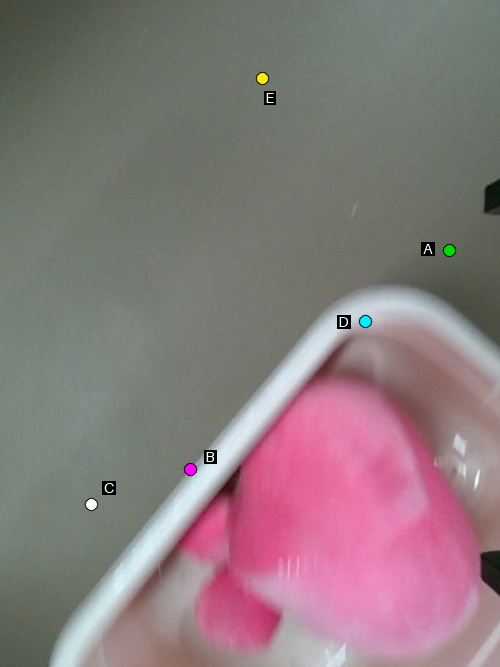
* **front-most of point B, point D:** point D
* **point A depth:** 46.6 centimetres
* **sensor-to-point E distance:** 46.7 centimetres
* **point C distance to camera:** 46.1 centimetres
